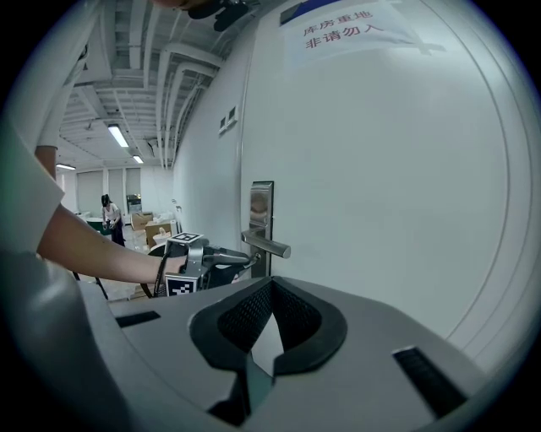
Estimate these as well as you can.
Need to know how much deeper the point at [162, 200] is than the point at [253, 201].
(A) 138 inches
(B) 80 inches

A

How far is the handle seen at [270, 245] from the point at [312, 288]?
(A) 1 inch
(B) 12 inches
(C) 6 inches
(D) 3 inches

C

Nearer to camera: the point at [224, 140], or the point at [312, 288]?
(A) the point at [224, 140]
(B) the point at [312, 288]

B

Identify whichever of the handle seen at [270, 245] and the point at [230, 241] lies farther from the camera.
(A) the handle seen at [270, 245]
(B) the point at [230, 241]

B

